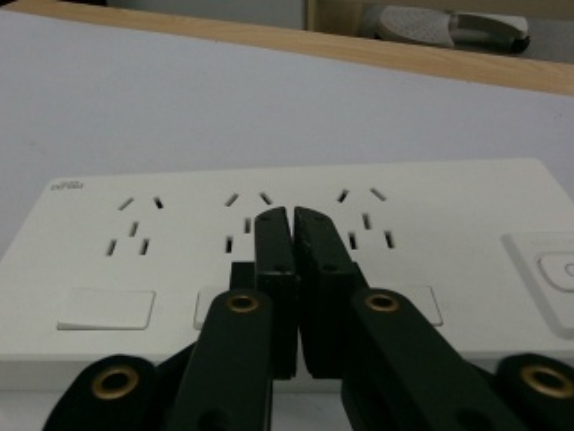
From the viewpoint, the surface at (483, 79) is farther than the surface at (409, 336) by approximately 9 inches.
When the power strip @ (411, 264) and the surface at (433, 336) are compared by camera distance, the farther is the power strip @ (411, 264).
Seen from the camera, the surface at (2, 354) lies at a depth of 4 inches.
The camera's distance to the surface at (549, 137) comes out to 9 inches.
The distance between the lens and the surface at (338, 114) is 10 inches.
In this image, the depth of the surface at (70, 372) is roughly 5 inches.
